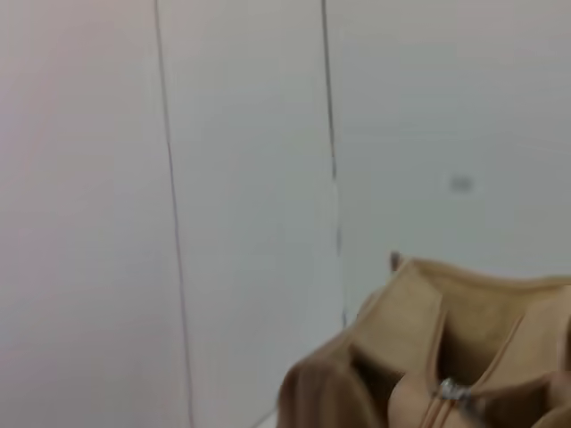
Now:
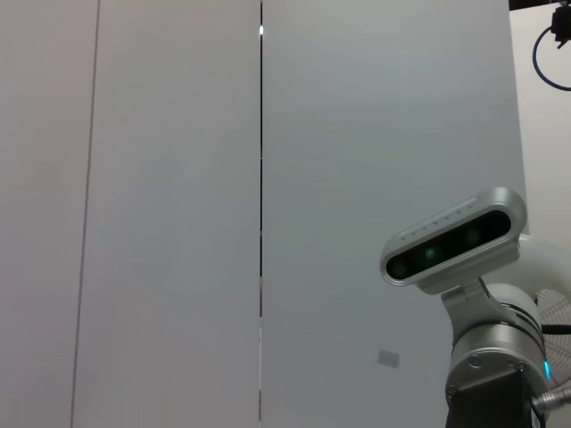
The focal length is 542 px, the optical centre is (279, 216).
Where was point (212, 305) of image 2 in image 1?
[286, 148]
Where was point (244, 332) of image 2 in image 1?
[318, 172]
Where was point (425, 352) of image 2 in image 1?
[497, 174]
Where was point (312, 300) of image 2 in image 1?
[382, 137]
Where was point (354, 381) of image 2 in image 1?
[427, 208]
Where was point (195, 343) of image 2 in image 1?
[274, 183]
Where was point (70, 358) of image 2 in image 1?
[169, 195]
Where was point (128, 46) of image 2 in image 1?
out of view
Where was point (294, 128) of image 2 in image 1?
out of view
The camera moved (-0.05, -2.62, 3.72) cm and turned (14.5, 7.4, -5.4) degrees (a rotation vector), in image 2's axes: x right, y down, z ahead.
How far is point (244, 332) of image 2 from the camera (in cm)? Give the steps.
In image 1: (318, 172)
Lens distortion: small
Corrected for the turn = (318, 172) rotated by (-14.5, -7.4, 5.4) degrees = (245, 311)
Parallax in y = 311 − 332 = -21 px
Pixels from centre = 311 − 216 = 95 px
Depth = (focal length × move down − pixels from centre × move ahead) ÷ parallax = (542 × (-2.62) − 95 × 3.72) ÷ (-21) = (-1420.04 − 353.4) ÷ (-21) = -1773.44 ÷ (-21) = 84.4 cm
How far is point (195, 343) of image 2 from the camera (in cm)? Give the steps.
In image 1: (274, 183)
Lens distortion: small
Corrected for the turn = (274, 183) rotated by (-14.5, -7.4, 5.4) degrees = (199, 318)
Parallax in y = 318 − 343 = -25 px
Pixels from centre = 318 − 216 = 102 px
Depth = (focal length × move down − pixels from centre × move ahead) ÷ parallax = (542 × (-2.62) − 102 × 3.72) ÷ (-25) = (-1420.04 − 379.44) ÷ (-25) = -1799.48 ÷ (-25) = 72.0 cm
